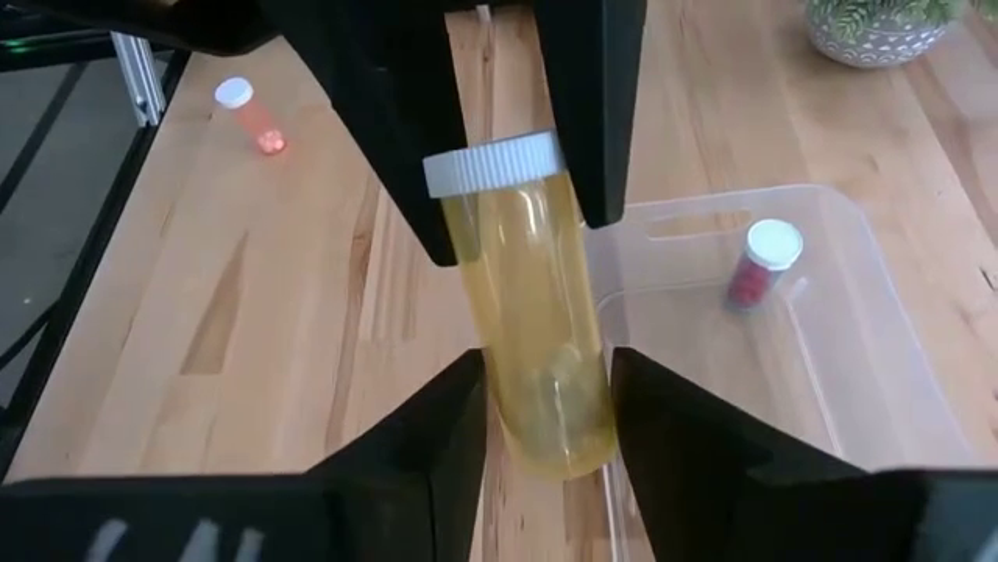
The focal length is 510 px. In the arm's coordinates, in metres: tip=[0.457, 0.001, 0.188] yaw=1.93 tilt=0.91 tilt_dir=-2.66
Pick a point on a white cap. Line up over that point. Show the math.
White cap: pixel (491, 164)
Going straight down, the gripper lands at: (558, 366)
Gap right in the picture ≈ -0.007 m
Gap up in the picture ≈ 0.020 m
Picture right, in the arm's axes = (cos(yaw), sin(yaw)) = (cos(1.93), sin(1.93)) = (-0.352, 0.936)
Picture up, in the arm's axes = (-sin(yaw), cos(yaw)) = (-0.936, -0.352)
Move = gap right × picture right + gap up × picture up = -0.007 × (-0.352, 0.936) + 0.020 × (-0.936, -0.352) = (-0.016, -0.014) m
New position = tip + move = (0.457, 0.001) + (-0.016, -0.014) = (0.441, -0.013) m
Length of the move = √((-0.016)² + (-0.014)²) = 0.021 m
Lined up to begin with (within 0.02 m)? 0.021 ≥ 0.02, so no
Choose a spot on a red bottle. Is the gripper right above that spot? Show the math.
Red bottle: pixel (755, 267)
Going straight down, the gripper lands at: (558, 366)
Gap right in the picture ≈ 0.099 m
Gap up in the picture ≈ 0.102 m
Picture right, in the arm's axes = (cos(yaw), sin(yaw)) = (cos(1.93), sin(1.93)) = (-0.352, 0.936)
Picture up, in the arm's axes = (-sin(yaw), cos(yaw)) = (-0.936, -0.352)
Move = gap right × picture right + gap up × picture up = 0.099 × (-0.352, 0.936) + 0.102 × (-0.936, -0.352) = (-0.130, 0.057) m
New position = tip + move = (0.457, 0.001) + (-0.130, 0.057) = (0.327, 0.058) m
Length of the move = √((-0.130)² + 0.057²) = 0.142 m
Lined up (within 0.02 m)? 0.142 ≥ 0.02, so no
